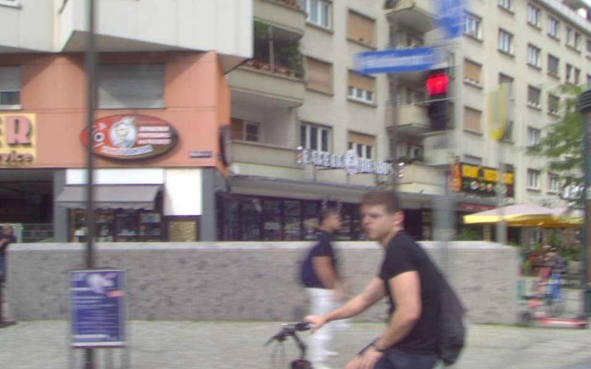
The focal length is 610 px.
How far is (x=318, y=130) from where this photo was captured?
27.8 metres

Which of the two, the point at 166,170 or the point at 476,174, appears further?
the point at 476,174

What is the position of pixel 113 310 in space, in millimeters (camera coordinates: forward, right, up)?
(6817, -2111, -1398)

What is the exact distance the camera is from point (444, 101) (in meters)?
5.49

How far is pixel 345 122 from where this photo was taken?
28999 mm

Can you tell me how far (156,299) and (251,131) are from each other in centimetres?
1798

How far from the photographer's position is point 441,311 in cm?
282

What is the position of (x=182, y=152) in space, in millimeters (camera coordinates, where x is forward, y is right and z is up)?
(18413, -3460, 911)

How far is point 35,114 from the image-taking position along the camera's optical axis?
60.6ft

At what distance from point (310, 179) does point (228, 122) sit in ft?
21.6

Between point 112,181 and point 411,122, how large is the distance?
662 inches

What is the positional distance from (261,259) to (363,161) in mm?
19510

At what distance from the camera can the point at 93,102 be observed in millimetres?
7068

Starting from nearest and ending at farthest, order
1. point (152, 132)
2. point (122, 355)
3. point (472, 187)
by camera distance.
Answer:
1. point (122, 355)
2. point (152, 132)
3. point (472, 187)

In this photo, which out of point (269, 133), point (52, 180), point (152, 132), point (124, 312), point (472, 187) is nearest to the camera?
point (124, 312)

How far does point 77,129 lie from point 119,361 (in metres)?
12.1

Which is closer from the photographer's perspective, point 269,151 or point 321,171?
point 269,151

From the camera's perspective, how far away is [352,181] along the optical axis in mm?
29172

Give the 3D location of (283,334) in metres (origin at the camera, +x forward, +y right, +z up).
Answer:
(9.93, -0.21, -2.40)

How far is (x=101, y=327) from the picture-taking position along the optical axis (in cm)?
679

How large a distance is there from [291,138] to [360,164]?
3143 millimetres

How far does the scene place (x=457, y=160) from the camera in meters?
5.52

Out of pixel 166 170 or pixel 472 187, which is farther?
pixel 472 187
